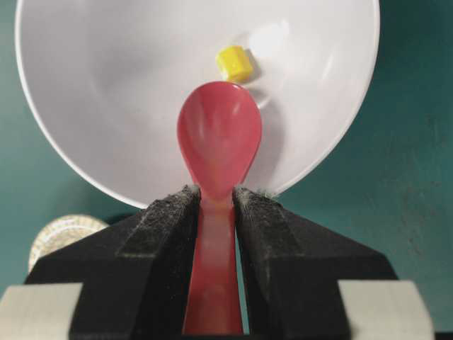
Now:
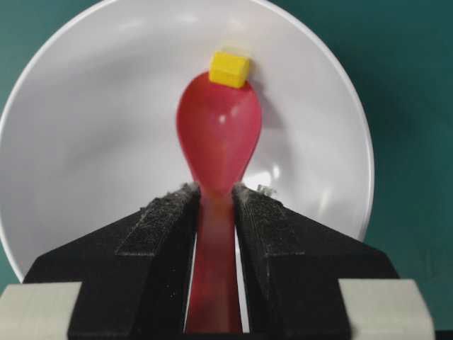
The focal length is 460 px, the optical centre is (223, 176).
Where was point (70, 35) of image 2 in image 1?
out of view
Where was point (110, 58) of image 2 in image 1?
out of view
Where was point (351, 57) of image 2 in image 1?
out of view
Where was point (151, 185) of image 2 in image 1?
[168, 54]
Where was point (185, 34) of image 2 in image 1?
out of view
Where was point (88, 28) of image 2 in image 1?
out of view
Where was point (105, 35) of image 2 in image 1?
out of view
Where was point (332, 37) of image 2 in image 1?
out of view
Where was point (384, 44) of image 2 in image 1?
out of view
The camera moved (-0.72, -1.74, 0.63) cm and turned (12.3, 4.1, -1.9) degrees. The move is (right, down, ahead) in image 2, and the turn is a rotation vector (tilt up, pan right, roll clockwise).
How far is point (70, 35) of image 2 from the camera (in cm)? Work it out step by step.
Match in image 1: out of view, so can't triangulate
Depth by eye: about 19.2 cm
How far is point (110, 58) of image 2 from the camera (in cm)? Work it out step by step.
Match in image 1: out of view, so can't triangulate
Depth by eye: about 20.7 cm
